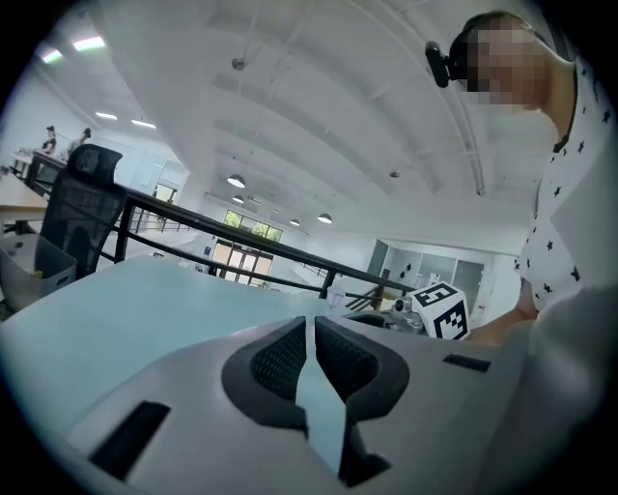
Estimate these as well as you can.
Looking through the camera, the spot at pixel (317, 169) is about 4.36 m away.
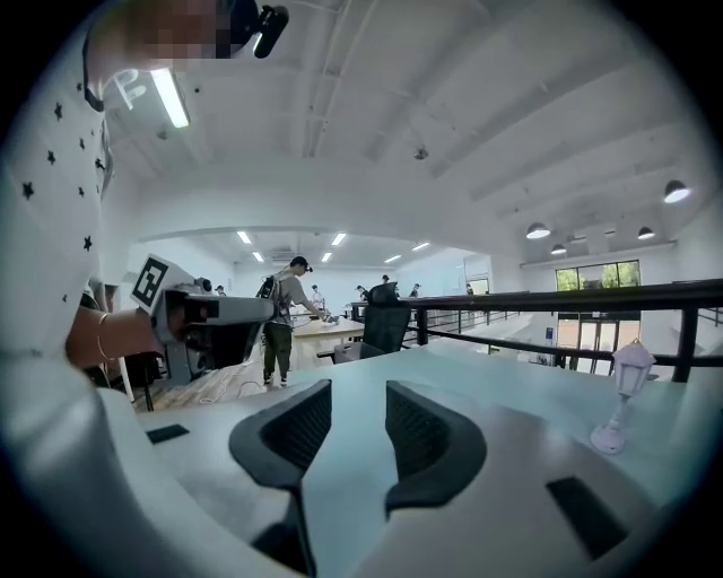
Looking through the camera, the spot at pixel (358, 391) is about 0.48 m away.
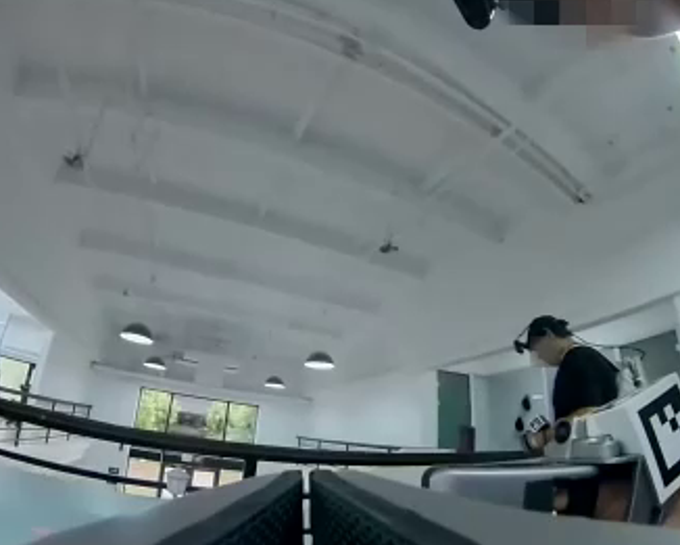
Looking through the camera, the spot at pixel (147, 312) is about 5.92 m away.
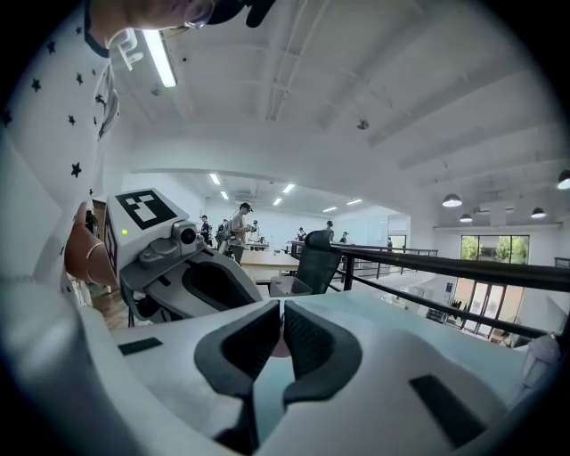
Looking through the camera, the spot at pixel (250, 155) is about 2.19 m away.
